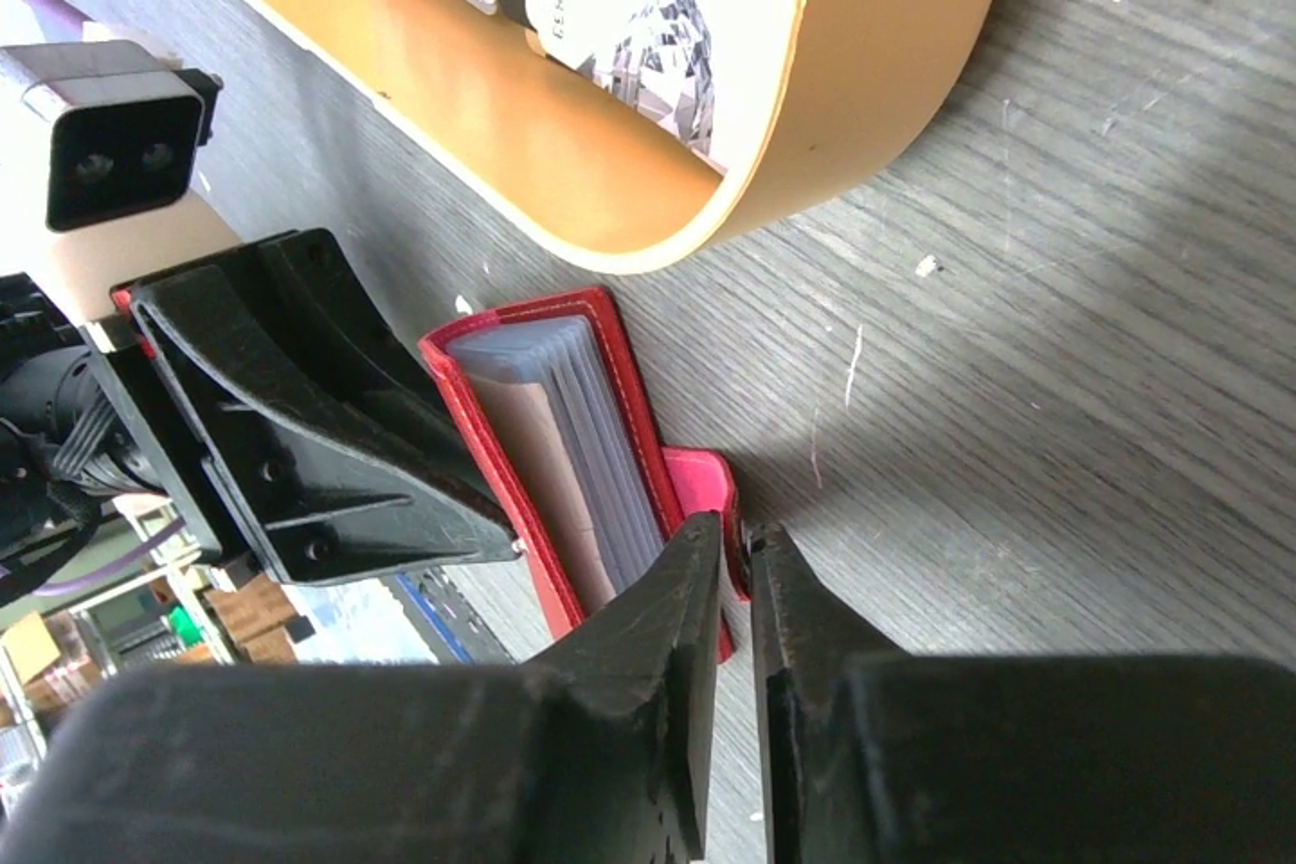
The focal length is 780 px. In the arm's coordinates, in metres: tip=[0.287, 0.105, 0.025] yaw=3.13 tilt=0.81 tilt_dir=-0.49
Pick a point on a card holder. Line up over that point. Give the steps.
Card holder: pixel (686, 476)
Spot straight below the gripper: (798, 493)
Gap right in the image ≈ -0.034 m
Gap up in the image ≈ -0.009 m (measured parallel to the ground, though from here the point appears above the landing spot)
Image right, in the arm's axes = (cos(yaw), sin(yaw)) = (cos(3.13), sin(3.13)) = (-1.000, 0.012)
Image up, in the arm's axes = (-sin(yaw), cos(yaw)) = (-0.012, -1.000)
Move = gap right · image right + gap up · image up = -0.034 · (-1.000, 0.012) + (-0.009) · (-0.012, -1.000) = (0.034, 0.009) m
New position = tip + move = (0.287, 0.105) + (0.034, 0.009) = (0.321, 0.114) m
Length of the move = √(0.034² + 0.009²) = 0.035 m
Lined up already (within 0.02 m)? 0.035 ≥ 0.02, so no
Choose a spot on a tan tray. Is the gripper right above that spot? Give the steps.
Tan tray: pixel (612, 197)
Spot straight below the gripper: (798, 493)
Gap right in the image ≈ -0.011 m
Gap up in the image ≈ 0.065 m
Image right, in the arm's axes = (cos(yaw), sin(yaw)) = (cos(3.13), sin(3.13)) = (-1.000, 0.012)
Image up, in the arm's axes = (-sin(yaw), cos(yaw)) = (-0.012, -1.000)
Move = gap right · image right + gap up · image up = -0.011 · (-1.000, 0.012) + 0.065 · (-0.012, -1.000) = (0.010, -0.065) m
New position = tip + move = (0.287, 0.105) + (0.010, -0.065) = (0.297, 0.040) m
Length of the move = √(0.010² + (-0.065)²) = 0.066 m
Lined up (within 0.02 m)? 0.066 ≥ 0.02, so no
